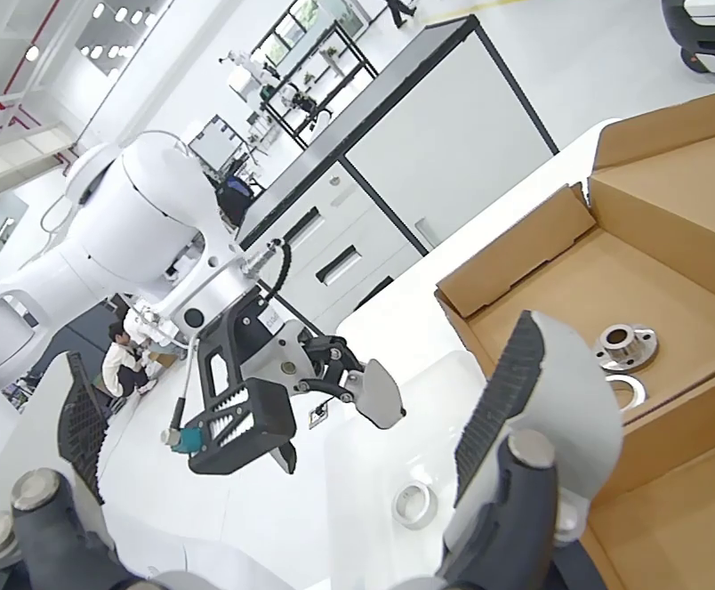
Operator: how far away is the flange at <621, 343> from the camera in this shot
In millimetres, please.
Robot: 422 mm
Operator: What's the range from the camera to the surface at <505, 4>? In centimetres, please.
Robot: 409.1 cm
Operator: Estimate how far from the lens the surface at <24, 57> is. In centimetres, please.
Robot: 506.8 cm
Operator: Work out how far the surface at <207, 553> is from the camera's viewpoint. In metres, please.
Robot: 0.449 m
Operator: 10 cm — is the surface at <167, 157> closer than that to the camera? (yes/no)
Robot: no
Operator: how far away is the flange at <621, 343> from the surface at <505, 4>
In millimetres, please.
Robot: 4657 mm
